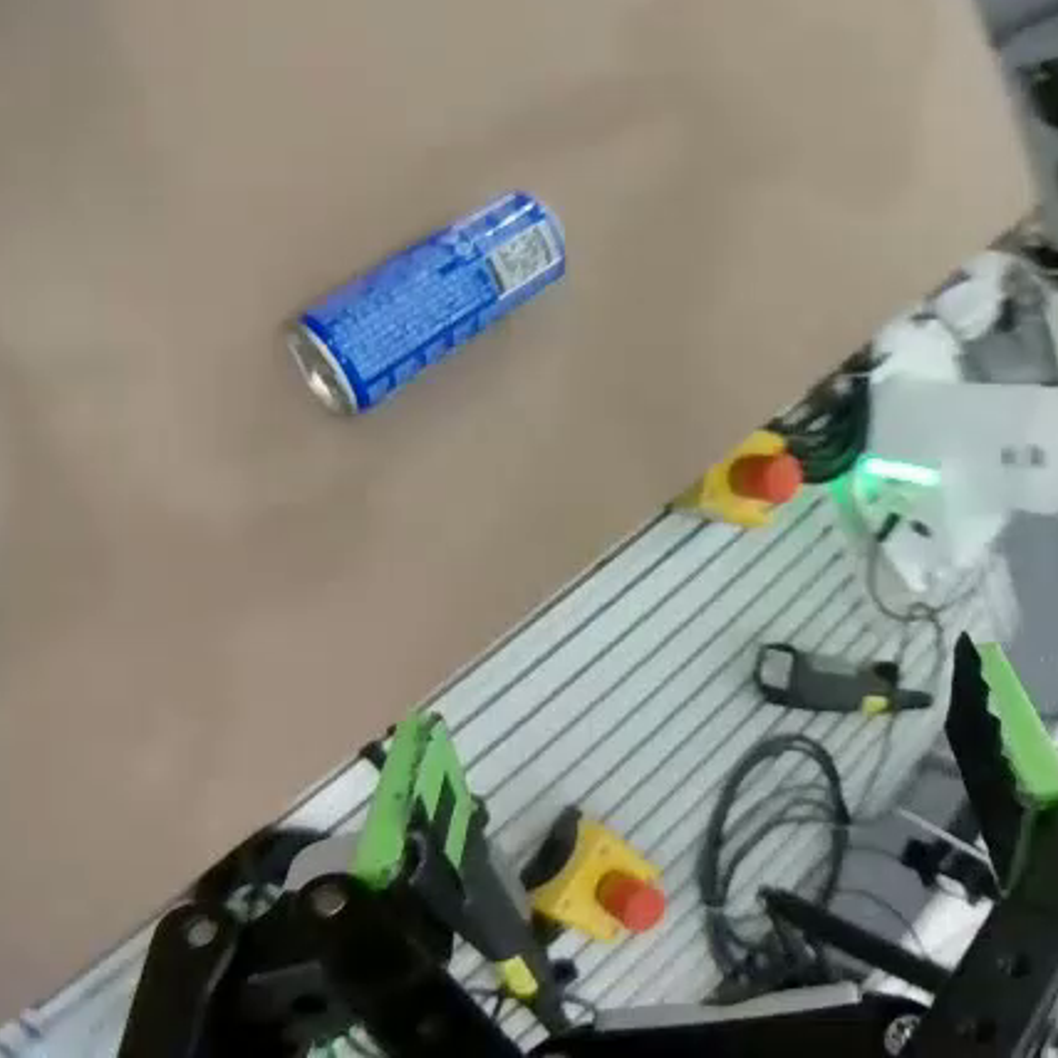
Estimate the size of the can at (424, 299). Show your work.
Real size ~ 14.1 cm
Edge pixels: (305, 382), (549, 212)
Apparent size = sqrt((549 - 305)**2 + (382 - 212)**2) = 297 px
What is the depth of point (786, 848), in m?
0.818
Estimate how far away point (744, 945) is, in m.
0.788
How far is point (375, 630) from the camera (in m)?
0.430
